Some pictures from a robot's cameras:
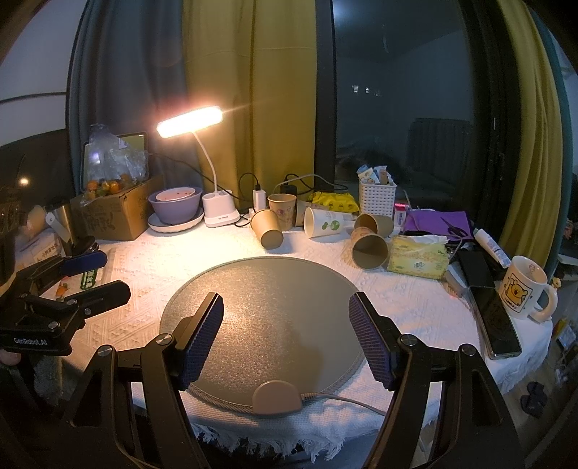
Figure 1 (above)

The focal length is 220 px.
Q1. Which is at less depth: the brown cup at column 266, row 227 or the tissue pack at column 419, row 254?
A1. the tissue pack

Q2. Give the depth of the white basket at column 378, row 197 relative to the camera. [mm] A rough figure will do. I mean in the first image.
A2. 560 mm

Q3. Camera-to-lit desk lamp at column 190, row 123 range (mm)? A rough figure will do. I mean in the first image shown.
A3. 413 mm

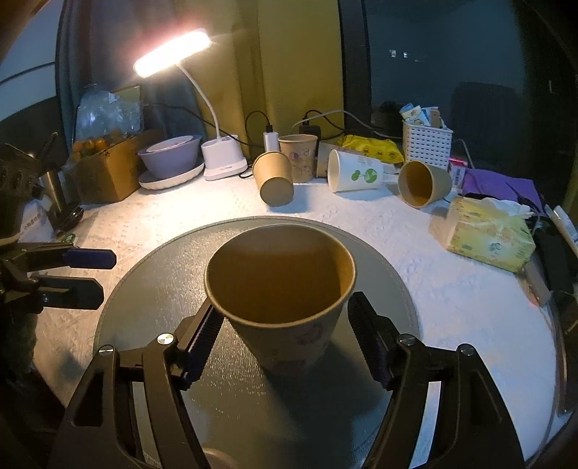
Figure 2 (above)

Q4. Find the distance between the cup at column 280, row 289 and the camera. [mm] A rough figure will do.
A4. 140 mm

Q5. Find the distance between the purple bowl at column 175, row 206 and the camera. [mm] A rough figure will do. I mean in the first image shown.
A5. 544 mm

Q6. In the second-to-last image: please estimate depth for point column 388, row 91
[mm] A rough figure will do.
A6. 617 mm

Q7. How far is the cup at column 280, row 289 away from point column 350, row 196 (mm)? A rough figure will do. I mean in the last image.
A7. 253 mm

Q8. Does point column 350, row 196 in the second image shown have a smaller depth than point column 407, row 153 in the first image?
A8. yes

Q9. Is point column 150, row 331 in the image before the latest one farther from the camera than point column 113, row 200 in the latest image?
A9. no

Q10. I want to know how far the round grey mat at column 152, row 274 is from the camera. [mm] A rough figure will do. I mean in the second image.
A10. 225 mm

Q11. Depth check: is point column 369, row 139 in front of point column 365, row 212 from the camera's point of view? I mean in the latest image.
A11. no

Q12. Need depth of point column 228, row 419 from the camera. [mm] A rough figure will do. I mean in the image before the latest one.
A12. 159 mm

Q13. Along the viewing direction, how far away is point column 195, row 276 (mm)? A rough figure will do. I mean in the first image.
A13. 391 mm

